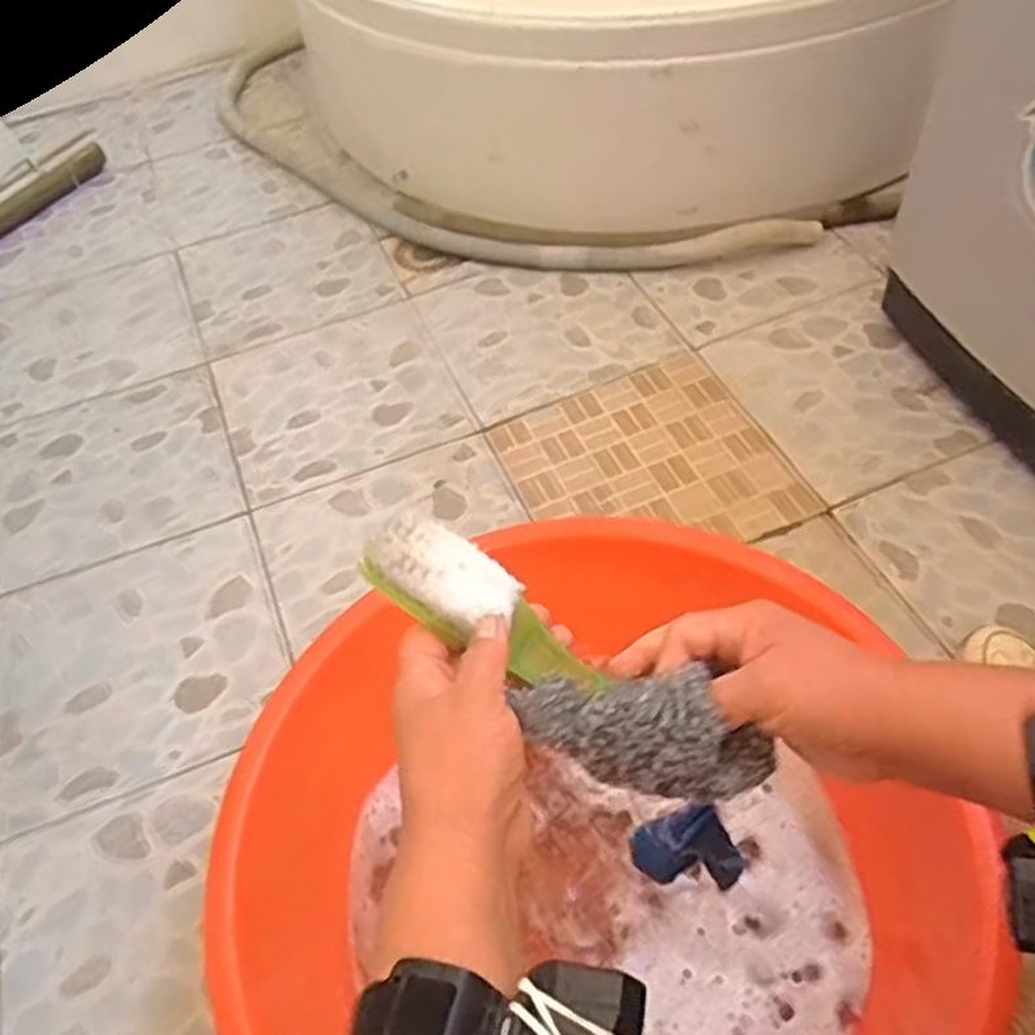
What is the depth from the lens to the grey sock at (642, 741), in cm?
38.6
